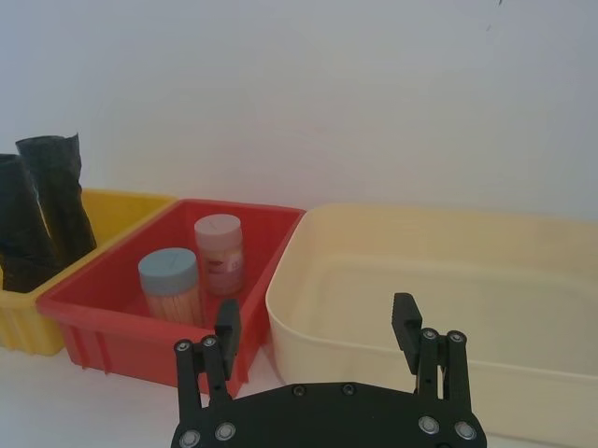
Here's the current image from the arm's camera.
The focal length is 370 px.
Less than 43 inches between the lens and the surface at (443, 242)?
yep
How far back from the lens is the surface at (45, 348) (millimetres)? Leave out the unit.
334
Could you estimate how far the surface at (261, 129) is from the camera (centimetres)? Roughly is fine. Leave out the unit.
52
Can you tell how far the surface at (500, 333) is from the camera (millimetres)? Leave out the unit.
362
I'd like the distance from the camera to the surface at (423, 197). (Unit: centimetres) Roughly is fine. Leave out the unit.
51
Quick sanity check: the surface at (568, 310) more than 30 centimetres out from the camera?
yep
